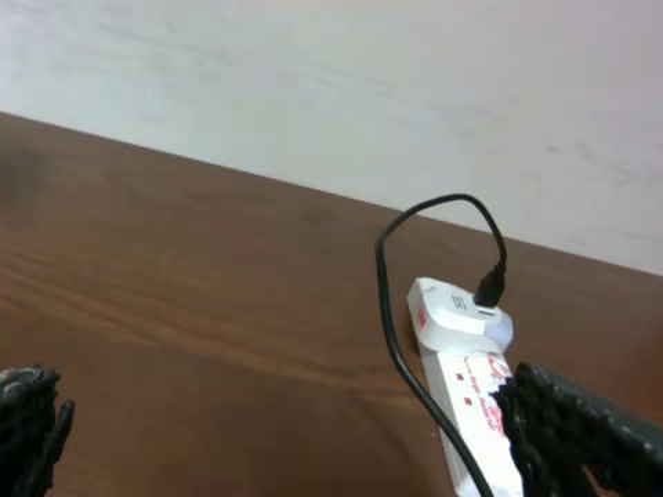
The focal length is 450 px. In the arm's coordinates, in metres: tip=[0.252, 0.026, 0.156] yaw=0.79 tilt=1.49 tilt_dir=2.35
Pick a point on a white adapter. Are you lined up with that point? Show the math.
White adapter: at (462, 330)
Where the gripper would land if lowered vertically: below the image
Gap right in the image ≈ 0.159 m
Gap up in the image ≈ 0.191 m
Image right, in the arm's axes = (cos(yaw), sin(yaw)) = (cos(0.79), sin(0.79)) = (0.704, 0.710)
Image up, in the arm's axes = (-sin(yaw), cos(yaw)) = (-0.710, 0.704)
Move = gap right · image right + gap up · image up = 0.159 · (0.704, 0.710) + 0.191 · (-0.710, 0.704) = (-0.024, 0.247) m
New position = tip + move = (0.252, 0.026) + (-0.024, 0.247) = (0.228, 0.273) m
Length of the move = √((-0.024)² + 0.247²) = 0.248 m
Lined up (within 0.02 m)? 0.248 ≥ 0.02, so no
